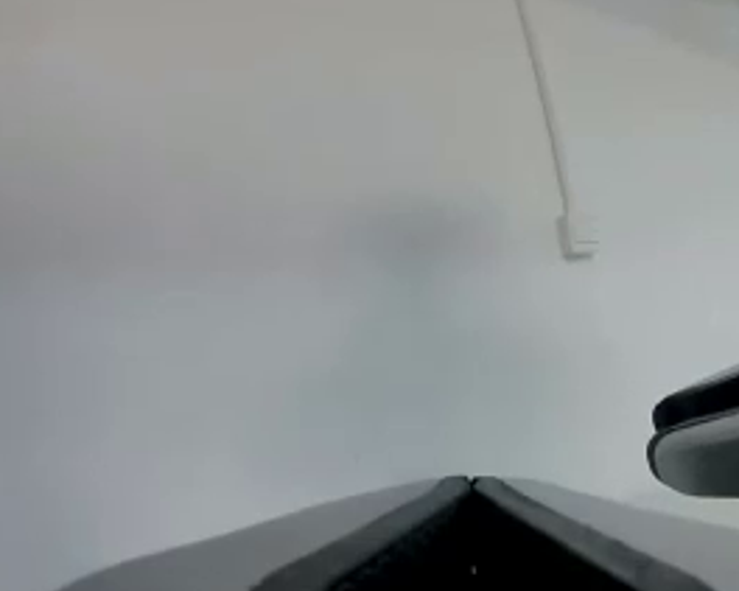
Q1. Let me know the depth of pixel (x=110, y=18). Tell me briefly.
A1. Depth: 66 cm.

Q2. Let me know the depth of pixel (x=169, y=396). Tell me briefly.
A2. Depth: 59 cm.

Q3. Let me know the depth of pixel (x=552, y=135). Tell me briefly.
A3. Depth: 77 cm.

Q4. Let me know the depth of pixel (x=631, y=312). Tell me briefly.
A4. Depth: 73 cm.

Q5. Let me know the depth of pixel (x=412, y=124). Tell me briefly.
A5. Depth: 72 cm.

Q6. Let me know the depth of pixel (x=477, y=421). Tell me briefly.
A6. Depth: 64 cm.

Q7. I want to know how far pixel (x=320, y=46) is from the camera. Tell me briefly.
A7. Approximately 71 cm.

